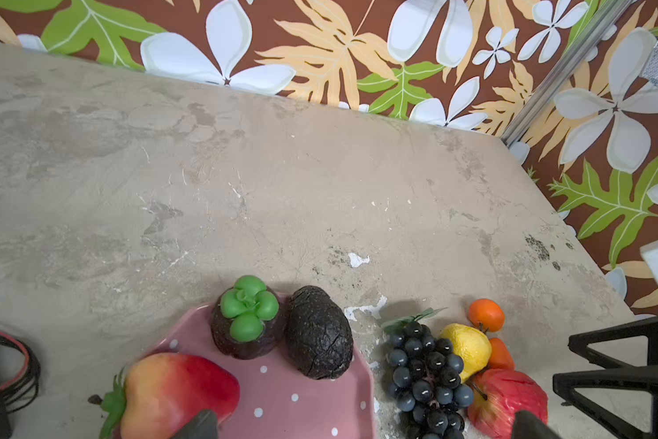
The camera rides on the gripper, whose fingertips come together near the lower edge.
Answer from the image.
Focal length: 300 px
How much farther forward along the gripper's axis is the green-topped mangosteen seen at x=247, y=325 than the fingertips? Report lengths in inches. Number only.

4.6

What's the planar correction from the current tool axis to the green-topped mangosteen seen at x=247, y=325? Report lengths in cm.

8.7 to the left, then 5.3 down

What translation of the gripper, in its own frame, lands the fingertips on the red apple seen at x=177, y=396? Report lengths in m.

0.119 to the left, then 0.070 down, then 0.070 forward

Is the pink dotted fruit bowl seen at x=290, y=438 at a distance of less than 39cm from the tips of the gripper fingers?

Yes.

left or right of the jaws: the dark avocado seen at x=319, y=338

left

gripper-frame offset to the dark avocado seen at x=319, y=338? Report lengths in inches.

1.4 to the left, then 2.9 down, then 5.0 forward

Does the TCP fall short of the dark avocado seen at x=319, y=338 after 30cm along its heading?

No.

